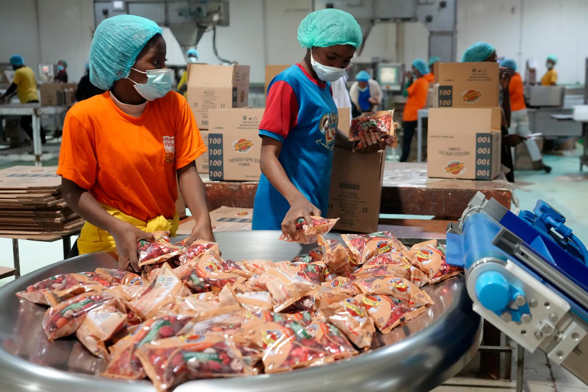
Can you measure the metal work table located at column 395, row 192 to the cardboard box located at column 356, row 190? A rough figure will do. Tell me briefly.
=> Estimated: 0.7 m.
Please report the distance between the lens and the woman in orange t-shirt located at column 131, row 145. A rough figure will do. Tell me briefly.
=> Somewhere near 2.6 m.
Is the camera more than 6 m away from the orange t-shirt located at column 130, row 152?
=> no
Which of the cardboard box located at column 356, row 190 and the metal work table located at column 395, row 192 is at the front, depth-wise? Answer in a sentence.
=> The cardboard box is nearer the lens.
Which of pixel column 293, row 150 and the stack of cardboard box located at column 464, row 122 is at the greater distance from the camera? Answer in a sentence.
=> That's the stack of cardboard box located at column 464, row 122.
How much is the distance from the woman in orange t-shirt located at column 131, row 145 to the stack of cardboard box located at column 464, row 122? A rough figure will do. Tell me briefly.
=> Looks like 2.3 m.
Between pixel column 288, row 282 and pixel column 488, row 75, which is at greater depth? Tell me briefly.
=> Pixel column 488, row 75, I'd say.
